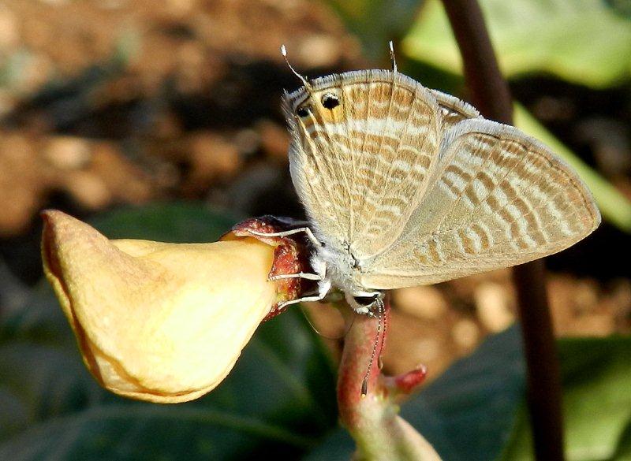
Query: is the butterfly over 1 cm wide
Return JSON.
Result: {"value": true}
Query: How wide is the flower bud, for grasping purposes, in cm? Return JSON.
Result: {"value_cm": 0.9}
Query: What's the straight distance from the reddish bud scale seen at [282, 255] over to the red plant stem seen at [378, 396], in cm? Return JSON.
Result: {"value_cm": 1.2}
